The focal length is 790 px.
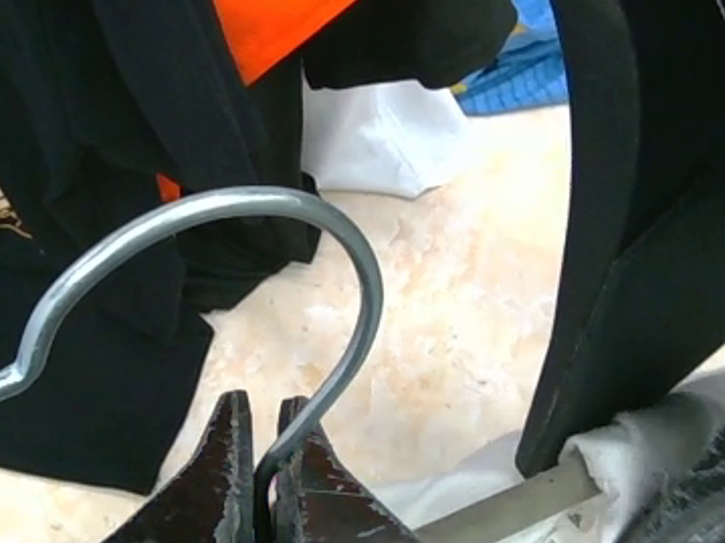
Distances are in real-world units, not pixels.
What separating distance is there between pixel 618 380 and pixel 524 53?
1.839ft

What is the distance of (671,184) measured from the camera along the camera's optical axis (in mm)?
128

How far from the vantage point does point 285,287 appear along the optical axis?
612mm

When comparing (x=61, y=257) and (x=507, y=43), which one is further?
(x=507, y=43)

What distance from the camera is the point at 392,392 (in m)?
0.564

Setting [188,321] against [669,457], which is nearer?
[669,457]

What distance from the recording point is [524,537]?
0.156 metres

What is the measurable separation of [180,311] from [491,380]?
9.01 inches

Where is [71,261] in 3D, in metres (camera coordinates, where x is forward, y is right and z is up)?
(0.471, -0.179, 0.007)

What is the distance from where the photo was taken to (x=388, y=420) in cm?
55.2

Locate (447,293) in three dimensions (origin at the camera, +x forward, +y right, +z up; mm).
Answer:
(605, 62, -17)

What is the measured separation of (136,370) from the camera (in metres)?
0.553

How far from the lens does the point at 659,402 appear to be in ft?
0.558

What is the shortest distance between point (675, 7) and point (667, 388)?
0.088 meters

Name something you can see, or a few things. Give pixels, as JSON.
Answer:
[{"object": "hanger", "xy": [217, 202]}]

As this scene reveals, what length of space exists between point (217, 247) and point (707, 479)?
498 millimetres

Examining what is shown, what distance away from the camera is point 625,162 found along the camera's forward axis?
0.408 feet

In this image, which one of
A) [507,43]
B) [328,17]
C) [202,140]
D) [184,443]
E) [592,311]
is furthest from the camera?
[507,43]
